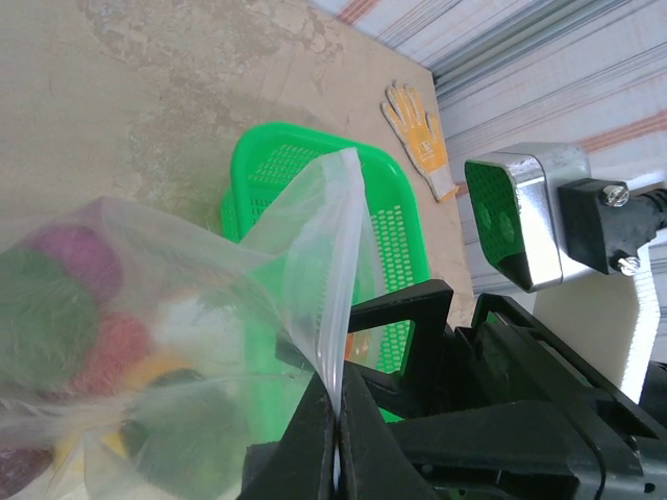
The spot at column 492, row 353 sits 13.8 cm from the camera.
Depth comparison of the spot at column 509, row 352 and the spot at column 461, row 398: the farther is the spot at column 461, row 398.
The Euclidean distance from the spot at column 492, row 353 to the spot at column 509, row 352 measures 1.1 cm.
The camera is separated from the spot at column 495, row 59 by 81.7 cm.
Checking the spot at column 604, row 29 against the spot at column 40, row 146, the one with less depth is the spot at column 40, row 146.
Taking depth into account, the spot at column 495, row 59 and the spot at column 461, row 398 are 84.2 cm apart.
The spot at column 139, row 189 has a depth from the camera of 38.9 cm.
